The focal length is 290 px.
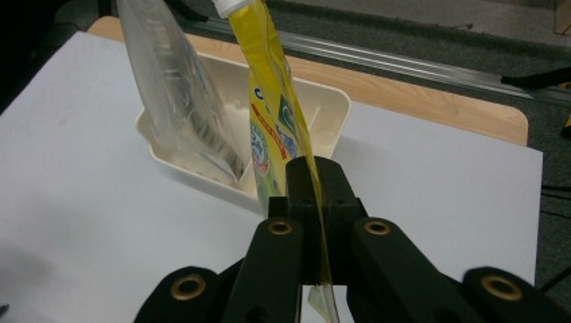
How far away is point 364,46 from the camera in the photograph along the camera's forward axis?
4.166 ft

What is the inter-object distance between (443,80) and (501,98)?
0.217 meters

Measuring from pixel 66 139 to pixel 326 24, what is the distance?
1.195 metres

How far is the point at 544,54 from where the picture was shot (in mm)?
1137

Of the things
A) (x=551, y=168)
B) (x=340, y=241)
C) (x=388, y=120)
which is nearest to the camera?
(x=340, y=241)

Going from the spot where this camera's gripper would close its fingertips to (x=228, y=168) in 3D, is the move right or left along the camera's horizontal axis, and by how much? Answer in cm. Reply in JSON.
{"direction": "left", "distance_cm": 7.1}

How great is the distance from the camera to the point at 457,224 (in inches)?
13.48

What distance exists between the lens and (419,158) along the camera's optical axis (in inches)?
15.00

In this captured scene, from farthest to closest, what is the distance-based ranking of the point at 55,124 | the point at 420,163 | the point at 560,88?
the point at 560,88 → the point at 55,124 → the point at 420,163

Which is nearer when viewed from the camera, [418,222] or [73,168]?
[418,222]

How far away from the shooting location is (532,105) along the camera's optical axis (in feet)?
3.531

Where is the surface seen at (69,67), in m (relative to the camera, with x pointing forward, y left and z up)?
(0.522, 0.387, 0.168)

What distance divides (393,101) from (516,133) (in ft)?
0.556

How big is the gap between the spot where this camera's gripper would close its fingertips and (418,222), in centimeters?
28.8

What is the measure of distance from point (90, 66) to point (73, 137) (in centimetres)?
14.7

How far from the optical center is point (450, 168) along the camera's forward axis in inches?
14.60

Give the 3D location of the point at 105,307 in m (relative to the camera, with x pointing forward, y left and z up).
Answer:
(0.346, 0.213, -0.175)

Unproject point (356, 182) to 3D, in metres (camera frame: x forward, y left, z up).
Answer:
(0.377, -0.092, -0.027)

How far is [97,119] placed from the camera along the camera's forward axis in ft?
1.532

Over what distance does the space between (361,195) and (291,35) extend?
1.147 meters

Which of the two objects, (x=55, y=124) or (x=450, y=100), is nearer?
(x=450, y=100)

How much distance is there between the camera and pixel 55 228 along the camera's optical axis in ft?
1.296

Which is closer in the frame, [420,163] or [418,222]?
[418,222]

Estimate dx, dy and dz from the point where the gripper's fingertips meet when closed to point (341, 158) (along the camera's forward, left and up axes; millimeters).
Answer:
(280, -67, 10)

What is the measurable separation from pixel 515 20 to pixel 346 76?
1.211m

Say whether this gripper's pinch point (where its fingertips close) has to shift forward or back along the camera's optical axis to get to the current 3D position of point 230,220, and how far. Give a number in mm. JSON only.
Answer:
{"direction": "forward", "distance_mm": 262}

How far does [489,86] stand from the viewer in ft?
3.677
